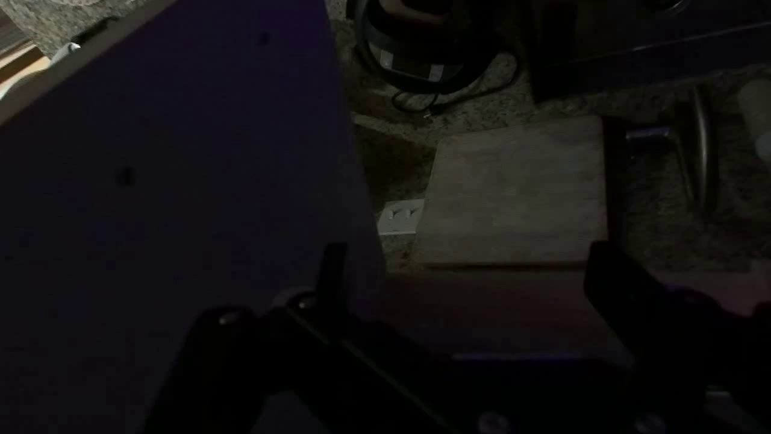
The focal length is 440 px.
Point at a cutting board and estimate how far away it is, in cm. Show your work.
Location: (515, 213)
Opposite edges: (426, 196), (604, 189)
Size in pixels = sqrt((604 - 426)^2 + (196 - 189)^2) = 178 px
True size: about 37.5 cm
Depth = focal length * true size / size in pixels = 440 * 37.5 / 178 = 92.7 cm
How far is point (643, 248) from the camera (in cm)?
79.3
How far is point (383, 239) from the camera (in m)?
1.066
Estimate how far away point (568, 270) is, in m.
0.793
